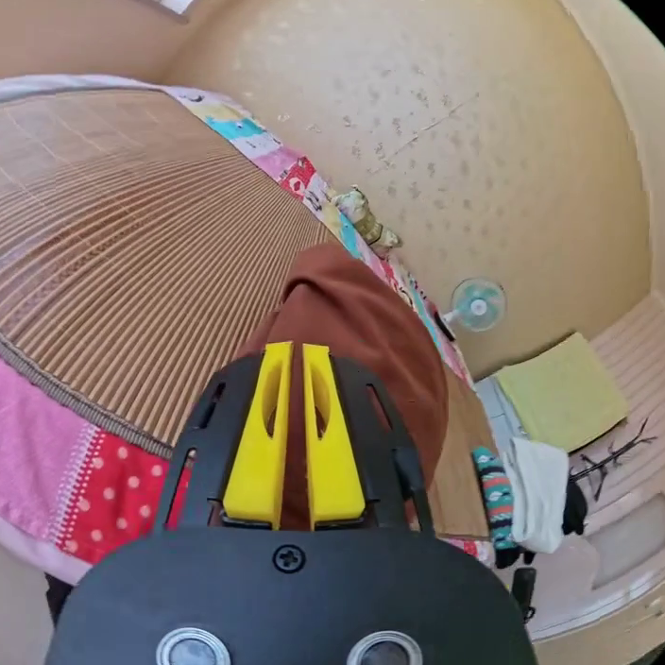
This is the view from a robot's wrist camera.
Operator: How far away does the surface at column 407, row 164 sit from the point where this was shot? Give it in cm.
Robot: 164.4 centimetres
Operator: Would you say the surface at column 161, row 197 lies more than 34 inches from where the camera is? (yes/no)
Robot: no
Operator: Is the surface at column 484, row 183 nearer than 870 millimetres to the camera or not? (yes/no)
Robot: no
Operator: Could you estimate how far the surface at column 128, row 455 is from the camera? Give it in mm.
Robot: 169 millimetres
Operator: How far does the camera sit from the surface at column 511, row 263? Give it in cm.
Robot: 204.9 centimetres
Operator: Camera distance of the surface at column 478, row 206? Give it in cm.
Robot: 179.2 centimetres
